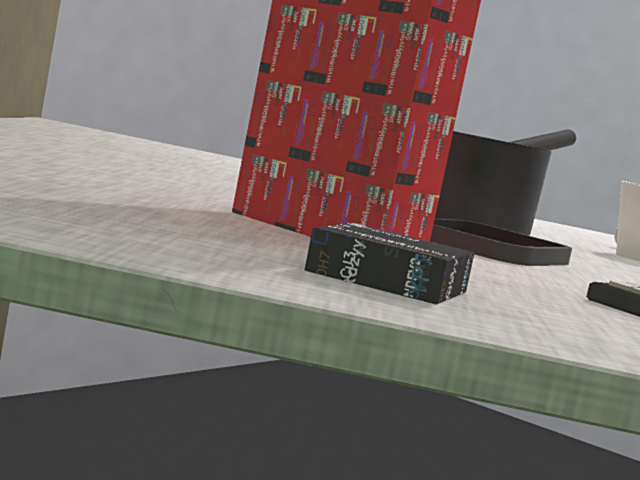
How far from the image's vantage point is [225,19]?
12.402 feet

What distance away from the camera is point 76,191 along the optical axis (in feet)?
2.754

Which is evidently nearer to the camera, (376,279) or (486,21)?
(376,279)

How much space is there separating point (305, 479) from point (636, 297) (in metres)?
2.497

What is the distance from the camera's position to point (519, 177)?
1.205 meters

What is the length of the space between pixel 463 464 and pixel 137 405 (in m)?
1.049

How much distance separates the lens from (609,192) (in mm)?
4160

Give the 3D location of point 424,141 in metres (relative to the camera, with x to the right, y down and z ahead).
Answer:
(0.075, -0.071, 0.815)

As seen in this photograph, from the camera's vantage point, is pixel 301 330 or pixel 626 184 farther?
pixel 626 184

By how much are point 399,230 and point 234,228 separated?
0.389 ft

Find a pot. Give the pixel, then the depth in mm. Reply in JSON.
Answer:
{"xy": [497, 179], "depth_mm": 1195}

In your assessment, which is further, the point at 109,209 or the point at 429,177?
the point at 429,177

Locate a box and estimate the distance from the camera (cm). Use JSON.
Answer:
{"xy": [389, 262], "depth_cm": 66.2}

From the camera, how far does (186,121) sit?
3.741 meters

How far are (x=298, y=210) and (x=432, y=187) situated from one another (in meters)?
0.103

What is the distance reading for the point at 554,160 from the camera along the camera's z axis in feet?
14.041

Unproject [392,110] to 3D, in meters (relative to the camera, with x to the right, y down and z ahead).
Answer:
(0.051, -0.092, 0.803)

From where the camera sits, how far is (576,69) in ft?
13.891

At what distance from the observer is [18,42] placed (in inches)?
55.54
